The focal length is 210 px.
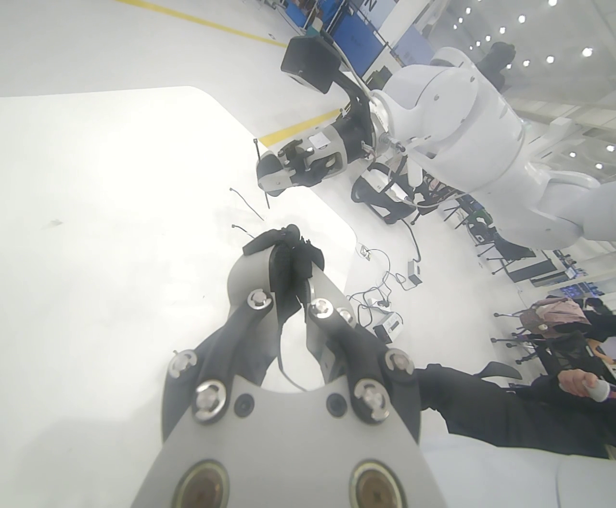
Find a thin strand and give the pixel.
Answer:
(279,356)

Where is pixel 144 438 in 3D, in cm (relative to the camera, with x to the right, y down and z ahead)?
(-15.0, 18.4, 21.2)

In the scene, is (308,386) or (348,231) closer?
(308,386)

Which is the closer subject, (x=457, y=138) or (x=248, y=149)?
(x=457, y=138)

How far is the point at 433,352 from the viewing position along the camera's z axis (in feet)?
5.874

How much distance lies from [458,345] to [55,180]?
278.2 cm

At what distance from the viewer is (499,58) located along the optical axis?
166.5 cm

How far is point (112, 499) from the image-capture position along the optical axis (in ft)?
0.605

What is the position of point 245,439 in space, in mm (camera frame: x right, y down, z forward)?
(-12, 45, 51)

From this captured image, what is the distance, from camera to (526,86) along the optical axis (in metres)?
4.163

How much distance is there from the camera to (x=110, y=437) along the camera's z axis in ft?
0.658

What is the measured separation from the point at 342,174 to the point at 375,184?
44.2cm

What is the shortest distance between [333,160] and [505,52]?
2512 millimetres

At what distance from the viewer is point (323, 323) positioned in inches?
3.34

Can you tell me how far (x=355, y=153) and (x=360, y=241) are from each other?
1.870m

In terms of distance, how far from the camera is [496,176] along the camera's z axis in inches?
11.18

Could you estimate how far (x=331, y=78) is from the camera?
20.1 centimetres

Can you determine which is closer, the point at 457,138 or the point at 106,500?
the point at 106,500
